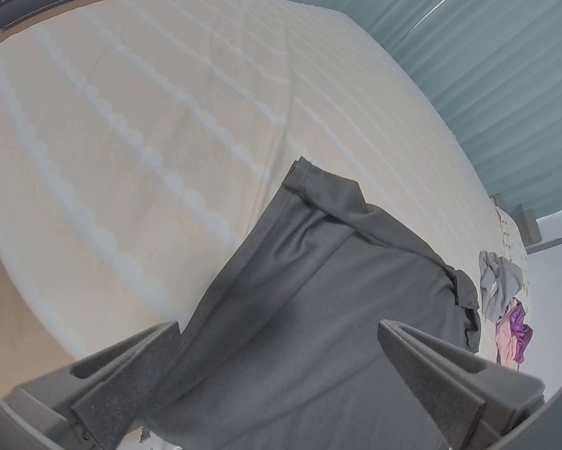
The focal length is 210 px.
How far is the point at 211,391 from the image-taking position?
131mm

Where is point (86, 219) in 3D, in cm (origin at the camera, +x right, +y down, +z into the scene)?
(-15.4, -0.4, 13.1)

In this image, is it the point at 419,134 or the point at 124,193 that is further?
the point at 419,134

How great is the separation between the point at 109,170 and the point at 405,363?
23.5 centimetres

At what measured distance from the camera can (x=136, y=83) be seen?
0.591 ft

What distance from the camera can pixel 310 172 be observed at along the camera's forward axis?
0.733 feet

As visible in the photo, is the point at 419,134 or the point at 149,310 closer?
the point at 149,310

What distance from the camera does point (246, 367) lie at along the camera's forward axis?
0.15m

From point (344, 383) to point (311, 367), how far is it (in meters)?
0.05

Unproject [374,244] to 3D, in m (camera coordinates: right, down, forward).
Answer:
(0.125, 0.026, 0.268)

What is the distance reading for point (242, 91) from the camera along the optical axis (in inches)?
9.64

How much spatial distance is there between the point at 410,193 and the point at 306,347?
341 millimetres

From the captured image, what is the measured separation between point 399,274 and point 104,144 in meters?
0.38

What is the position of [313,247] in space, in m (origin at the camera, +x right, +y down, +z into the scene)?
(0.033, 0.023, 0.211)

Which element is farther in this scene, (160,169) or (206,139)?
(206,139)

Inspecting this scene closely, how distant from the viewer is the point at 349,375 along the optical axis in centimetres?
18.9

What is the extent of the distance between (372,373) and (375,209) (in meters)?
0.20

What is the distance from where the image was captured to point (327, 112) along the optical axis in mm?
316

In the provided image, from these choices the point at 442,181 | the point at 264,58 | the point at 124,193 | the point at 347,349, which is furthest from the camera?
the point at 442,181

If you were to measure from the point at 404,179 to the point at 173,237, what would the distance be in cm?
40.2

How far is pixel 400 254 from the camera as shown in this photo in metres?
0.29

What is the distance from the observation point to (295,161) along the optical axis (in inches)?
9.12

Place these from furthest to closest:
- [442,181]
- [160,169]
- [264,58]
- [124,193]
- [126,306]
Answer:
1. [442,181]
2. [264,58]
3. [160,169]
4. [124,193]
5. [126,306]
